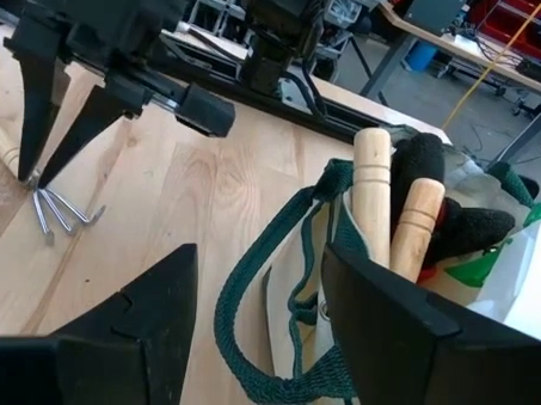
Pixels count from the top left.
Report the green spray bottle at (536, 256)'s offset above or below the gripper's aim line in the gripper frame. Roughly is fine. 2 centimetres down.
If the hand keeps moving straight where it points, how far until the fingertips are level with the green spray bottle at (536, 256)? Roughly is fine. 4 centimetres.
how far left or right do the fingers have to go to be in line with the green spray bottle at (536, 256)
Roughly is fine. 12 centimetres right.
